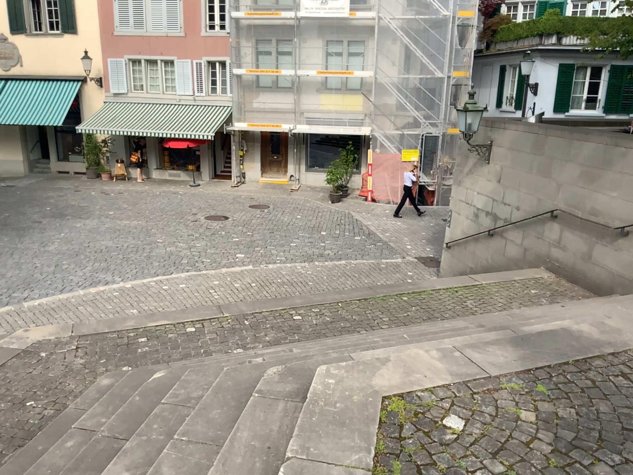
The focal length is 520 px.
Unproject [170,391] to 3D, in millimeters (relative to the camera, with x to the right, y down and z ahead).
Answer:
(-893, 972, 3309)

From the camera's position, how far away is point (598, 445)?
7.21ft

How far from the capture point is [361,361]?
280cm

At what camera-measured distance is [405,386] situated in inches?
101

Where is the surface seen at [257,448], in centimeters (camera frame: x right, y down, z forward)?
(-24, 93, 231)

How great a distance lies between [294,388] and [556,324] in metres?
1.81

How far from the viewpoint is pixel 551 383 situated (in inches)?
104

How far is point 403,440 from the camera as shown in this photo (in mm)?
2186

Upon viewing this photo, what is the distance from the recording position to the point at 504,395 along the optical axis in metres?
2.54

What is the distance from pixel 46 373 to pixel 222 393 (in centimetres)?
272

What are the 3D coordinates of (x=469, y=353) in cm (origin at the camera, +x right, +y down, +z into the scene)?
(88, 64, 290)

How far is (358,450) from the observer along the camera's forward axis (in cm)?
209

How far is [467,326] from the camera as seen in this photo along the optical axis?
344 cm

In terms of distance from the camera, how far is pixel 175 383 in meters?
3.40

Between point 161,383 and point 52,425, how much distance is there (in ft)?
2.97
